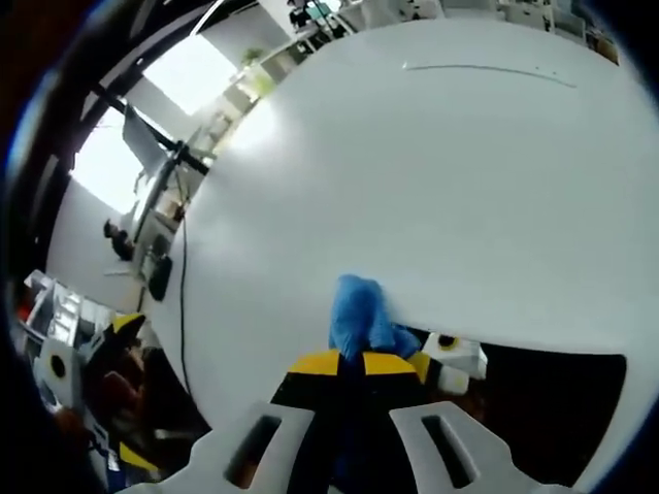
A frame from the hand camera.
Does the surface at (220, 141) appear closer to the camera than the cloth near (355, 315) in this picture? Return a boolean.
False

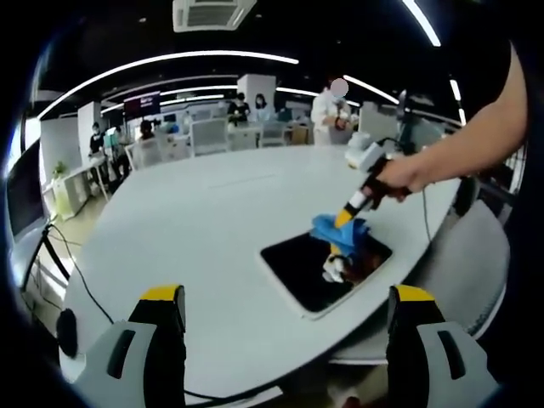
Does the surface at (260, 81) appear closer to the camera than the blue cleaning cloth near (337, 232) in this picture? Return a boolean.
False

